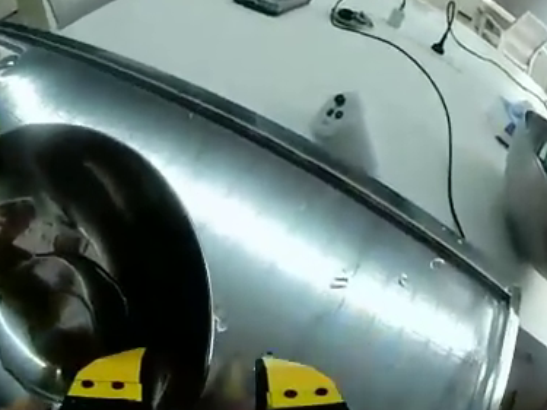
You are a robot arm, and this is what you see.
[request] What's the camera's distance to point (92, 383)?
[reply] 7.0 cm
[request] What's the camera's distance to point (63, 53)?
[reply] 29.9 cm
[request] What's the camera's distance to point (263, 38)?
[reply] 46.1 cm
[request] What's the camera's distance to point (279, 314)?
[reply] 20.3 cm
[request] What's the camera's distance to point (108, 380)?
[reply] 7.1 cm
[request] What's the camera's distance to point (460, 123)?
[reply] 47.1 cm
